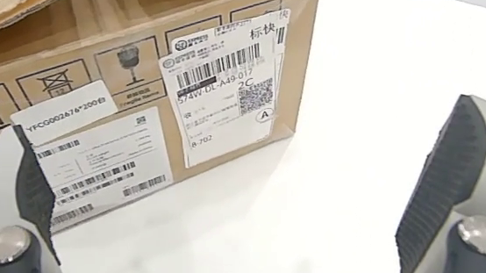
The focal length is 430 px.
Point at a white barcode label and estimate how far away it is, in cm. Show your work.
Position in the image: (221, 75)
Edges: (172, 104), (280, 76)
Span in the image = √((280 - 172)² + (104 - 76)²) = 112 px
Physical span ≈ 7.8 cm
Distance = focal length × physical span / span in the image = 430 × 7.8 / 112 = 29.9 cm
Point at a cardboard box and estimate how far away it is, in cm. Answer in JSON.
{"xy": [147, 49], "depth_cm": 23.1}
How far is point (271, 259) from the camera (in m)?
0.307
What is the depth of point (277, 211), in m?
0.330
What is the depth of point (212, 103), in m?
0.289
